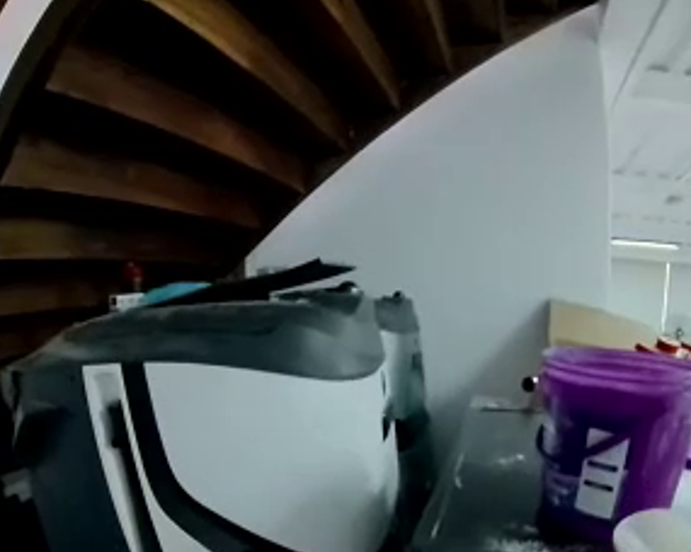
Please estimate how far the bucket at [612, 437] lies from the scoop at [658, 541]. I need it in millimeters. 126 mm
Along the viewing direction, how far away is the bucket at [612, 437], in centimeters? 21.4 cm
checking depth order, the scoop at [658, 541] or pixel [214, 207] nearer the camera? The scoop at [658, 541]
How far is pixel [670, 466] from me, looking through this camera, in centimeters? 19.5 cm
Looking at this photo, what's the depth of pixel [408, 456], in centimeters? 107.3 cm
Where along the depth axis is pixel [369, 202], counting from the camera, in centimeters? 172.7 cm
